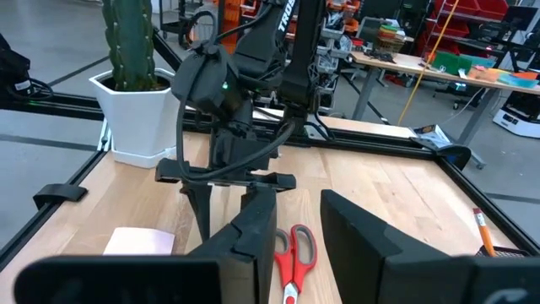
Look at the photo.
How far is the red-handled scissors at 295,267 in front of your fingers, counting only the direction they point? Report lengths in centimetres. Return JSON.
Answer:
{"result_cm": 17.8}
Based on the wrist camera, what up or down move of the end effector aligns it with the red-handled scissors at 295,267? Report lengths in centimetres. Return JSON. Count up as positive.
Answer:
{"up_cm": -20.1}
